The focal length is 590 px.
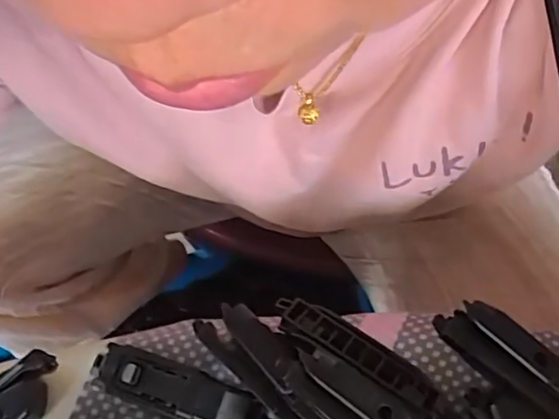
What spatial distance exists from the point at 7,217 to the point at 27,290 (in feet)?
0.19

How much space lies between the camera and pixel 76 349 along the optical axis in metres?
0.28

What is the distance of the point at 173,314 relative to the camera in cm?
84.4

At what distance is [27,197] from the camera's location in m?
0.41

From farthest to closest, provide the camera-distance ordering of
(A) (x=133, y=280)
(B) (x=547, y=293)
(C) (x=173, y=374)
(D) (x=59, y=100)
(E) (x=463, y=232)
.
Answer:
(A) (x=133, y=280) → (E) (x=463, y=232) → (B) (x=547, y=293) → (D) (x=59, y=100) → (C) (x=173, y=374)

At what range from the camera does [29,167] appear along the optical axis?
16.28 inches

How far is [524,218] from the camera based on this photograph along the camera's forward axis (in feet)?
1.28

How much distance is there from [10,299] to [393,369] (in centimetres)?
28.5

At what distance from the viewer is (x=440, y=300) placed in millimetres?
380

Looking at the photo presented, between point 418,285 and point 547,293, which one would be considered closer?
point 547,293

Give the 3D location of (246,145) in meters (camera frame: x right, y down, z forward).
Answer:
(-0.017, -0.034, 0.319)

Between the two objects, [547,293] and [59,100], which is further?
[547,293]

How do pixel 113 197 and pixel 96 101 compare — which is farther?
pixel 113 197

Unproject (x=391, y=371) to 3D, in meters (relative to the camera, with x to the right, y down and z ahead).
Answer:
(0.046, 0.067, 0.244)

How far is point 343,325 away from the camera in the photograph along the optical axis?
0.834 feet

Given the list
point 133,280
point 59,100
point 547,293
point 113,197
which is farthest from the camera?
point 133,280

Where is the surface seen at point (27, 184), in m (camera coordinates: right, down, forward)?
(-0.173, -0.017, 0.413)

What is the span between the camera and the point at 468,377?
0.26m

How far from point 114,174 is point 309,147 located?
202 millimetres

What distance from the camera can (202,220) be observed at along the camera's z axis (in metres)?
0.55

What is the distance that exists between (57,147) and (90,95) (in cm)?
16.3

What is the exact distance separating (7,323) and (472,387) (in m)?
0.40

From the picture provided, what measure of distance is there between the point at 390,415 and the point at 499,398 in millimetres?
53
